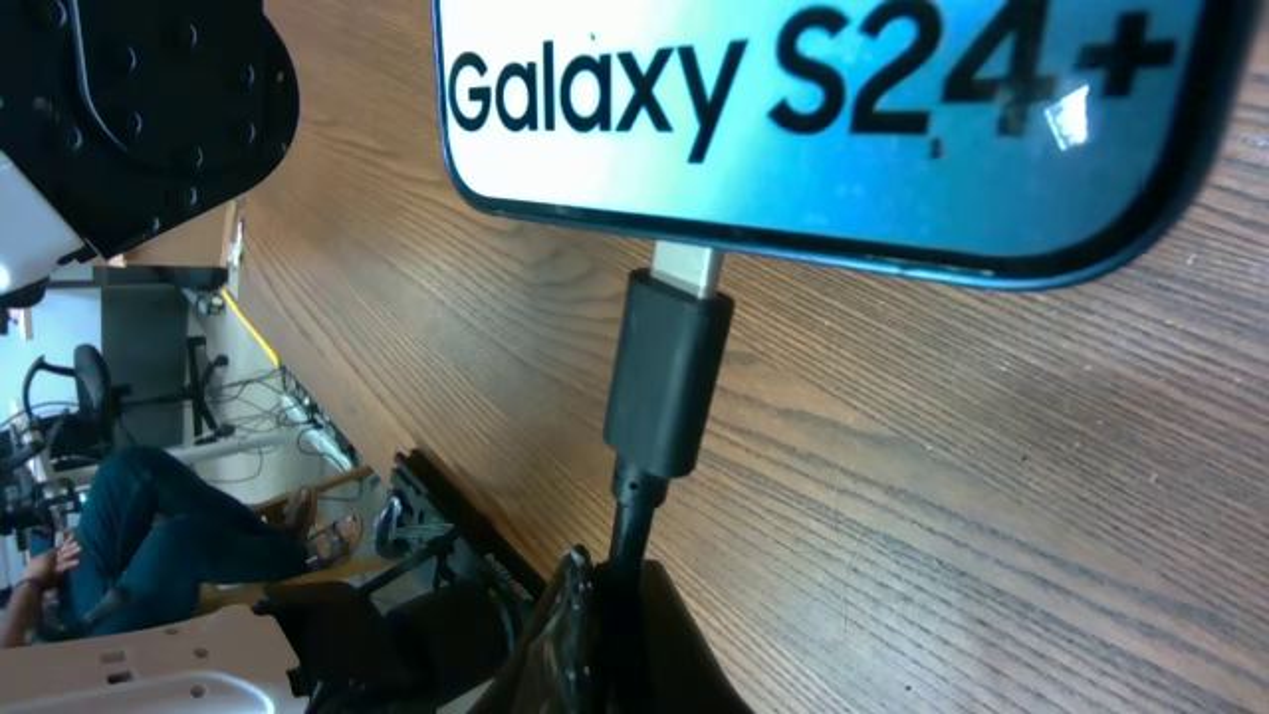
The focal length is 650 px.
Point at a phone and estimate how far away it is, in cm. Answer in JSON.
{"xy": [962, 141], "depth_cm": 4.3}
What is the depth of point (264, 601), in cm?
30.6
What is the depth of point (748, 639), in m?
0.32
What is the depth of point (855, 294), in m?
0.27
